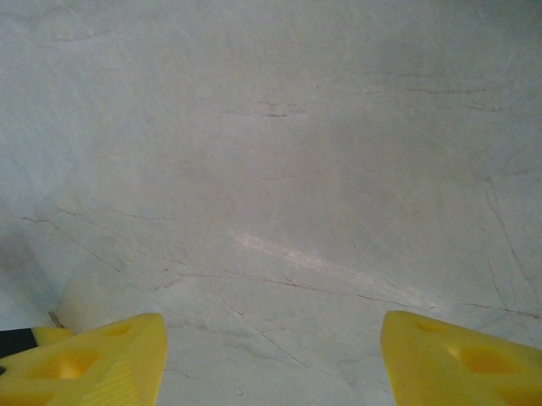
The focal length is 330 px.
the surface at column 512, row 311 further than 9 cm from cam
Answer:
Yep.
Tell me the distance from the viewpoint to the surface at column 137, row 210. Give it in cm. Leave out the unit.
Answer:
18.1
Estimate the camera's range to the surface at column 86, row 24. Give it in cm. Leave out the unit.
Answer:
15.2
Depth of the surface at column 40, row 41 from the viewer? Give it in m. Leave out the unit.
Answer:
0.165
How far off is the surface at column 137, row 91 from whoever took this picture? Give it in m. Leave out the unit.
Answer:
0.154
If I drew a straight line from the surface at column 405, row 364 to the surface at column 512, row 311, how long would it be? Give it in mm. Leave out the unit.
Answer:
79
